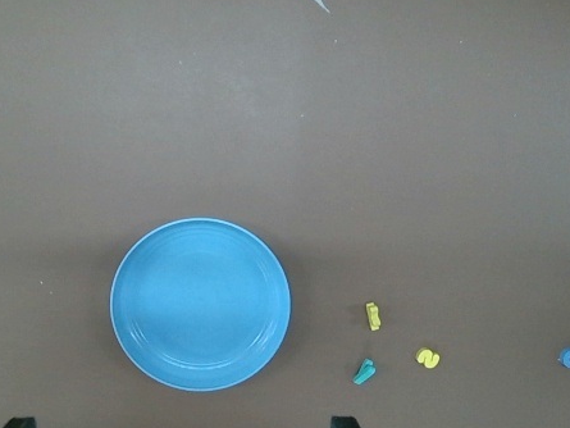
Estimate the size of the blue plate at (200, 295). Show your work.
Real size ≈ 19.8 cm
Edge pixels: (110, 304), (290, 304)
Size in the image = 290 - 110 = 180 px
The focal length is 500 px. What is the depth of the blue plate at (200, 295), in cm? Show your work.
Distance from the camera = focal length · real size / size in the image = 500 · 19.8 / 180 = 55.0 cm
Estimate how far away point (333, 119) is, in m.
0.542
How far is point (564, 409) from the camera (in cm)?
59.8
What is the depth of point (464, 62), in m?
0.533
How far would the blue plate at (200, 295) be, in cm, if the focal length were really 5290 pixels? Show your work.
Distance from the camera = focal length · real size / size in the image = 5290 · 19.8 / 180 = 581.9 cm
